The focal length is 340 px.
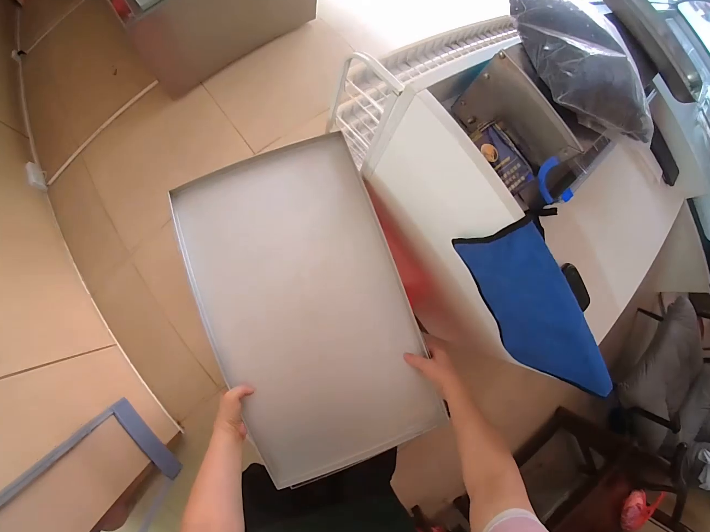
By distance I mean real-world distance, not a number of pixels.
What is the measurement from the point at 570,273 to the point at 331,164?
1.477ft

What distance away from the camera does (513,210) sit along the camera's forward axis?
318mm

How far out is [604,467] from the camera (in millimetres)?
811

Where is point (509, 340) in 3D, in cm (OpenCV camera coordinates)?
(24.6, 11.5, 48.5)

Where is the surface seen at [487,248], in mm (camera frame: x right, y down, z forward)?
(161, -24, 386)

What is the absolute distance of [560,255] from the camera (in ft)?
1.325

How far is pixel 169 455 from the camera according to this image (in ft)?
2.743

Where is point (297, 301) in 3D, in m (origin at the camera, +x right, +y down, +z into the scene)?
(-0.102, 0.061, 0.584)

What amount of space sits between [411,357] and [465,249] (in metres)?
0.250

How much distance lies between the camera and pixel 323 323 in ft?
1.918

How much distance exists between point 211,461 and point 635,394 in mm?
1355

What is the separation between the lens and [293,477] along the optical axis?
0.519 m

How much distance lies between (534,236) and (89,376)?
150.9cm

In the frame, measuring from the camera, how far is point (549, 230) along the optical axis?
40.2 cm

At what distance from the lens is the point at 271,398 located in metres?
0.544

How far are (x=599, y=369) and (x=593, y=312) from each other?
0.406 ft

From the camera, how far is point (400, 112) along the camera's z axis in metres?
0.366
